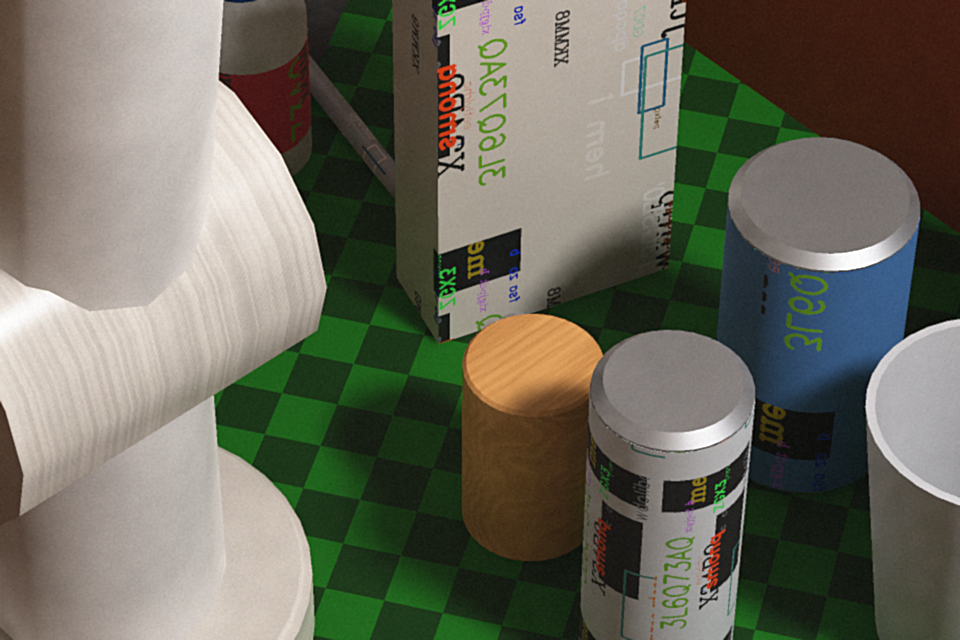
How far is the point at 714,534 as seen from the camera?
3.597ft

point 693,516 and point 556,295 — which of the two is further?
point 556,295

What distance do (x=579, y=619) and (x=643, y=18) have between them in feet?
0.706

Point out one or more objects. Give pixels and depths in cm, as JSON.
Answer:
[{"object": "cylinder", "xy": [526, 435], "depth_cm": 114.9}]

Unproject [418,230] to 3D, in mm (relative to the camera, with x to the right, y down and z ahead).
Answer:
(-23, -33, 1251)

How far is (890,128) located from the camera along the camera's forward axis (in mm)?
1316

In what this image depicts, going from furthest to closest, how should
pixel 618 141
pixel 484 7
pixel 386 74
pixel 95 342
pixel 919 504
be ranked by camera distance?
pixel 386 74 > pixel 618 141 > pixel 484 7 > pixel 919 504 > pixel 95 342

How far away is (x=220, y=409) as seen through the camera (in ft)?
4.095

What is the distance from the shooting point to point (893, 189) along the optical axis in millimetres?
1156

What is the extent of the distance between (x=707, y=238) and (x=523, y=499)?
0.606 ft

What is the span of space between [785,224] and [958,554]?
131 millimetres

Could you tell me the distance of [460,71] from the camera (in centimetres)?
117.8

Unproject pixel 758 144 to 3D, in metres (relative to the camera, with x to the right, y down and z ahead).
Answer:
(0.112, -0.071, 1.351)

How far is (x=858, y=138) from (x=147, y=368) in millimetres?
420

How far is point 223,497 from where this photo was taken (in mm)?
1172

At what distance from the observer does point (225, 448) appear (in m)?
1.235

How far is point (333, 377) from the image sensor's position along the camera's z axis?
1260mm

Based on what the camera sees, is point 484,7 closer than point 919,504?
No
